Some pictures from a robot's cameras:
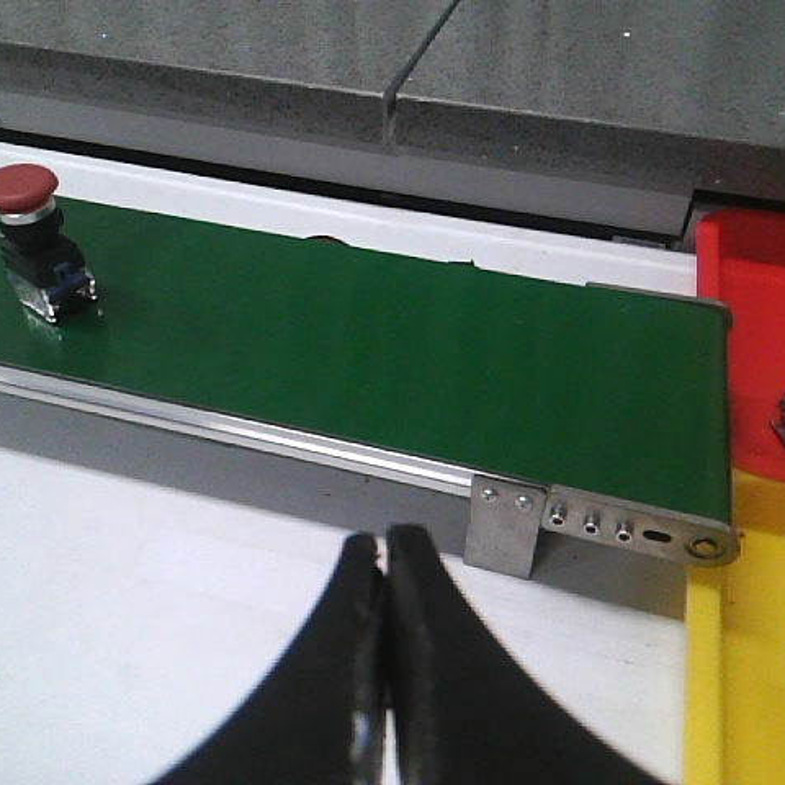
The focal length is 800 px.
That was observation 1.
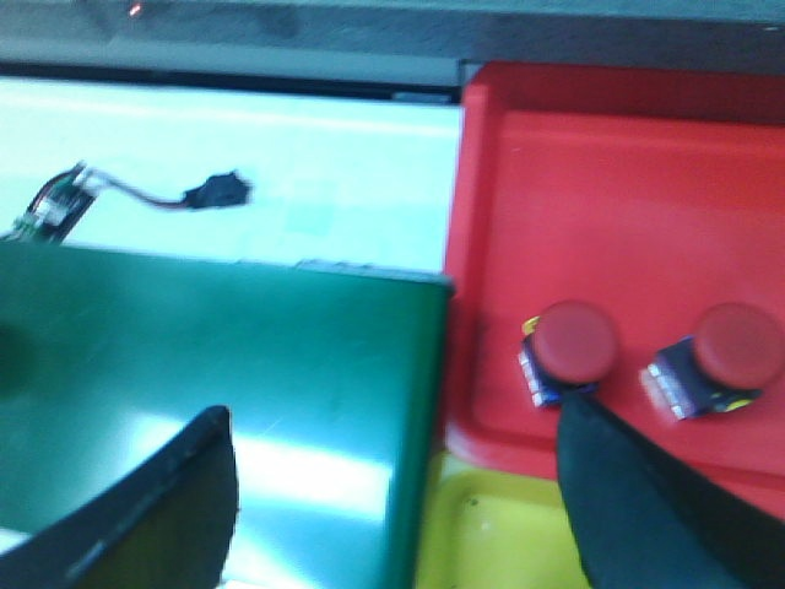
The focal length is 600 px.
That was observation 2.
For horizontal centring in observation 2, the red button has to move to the left.
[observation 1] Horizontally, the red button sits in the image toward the left.
